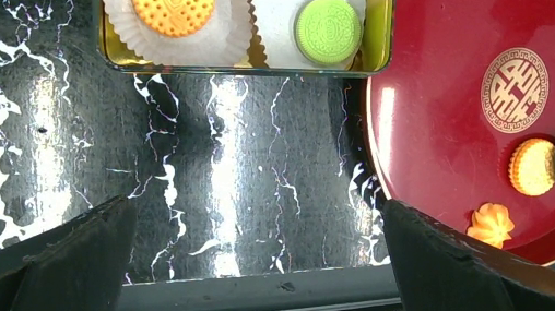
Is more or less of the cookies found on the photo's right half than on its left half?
more
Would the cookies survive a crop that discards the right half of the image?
no
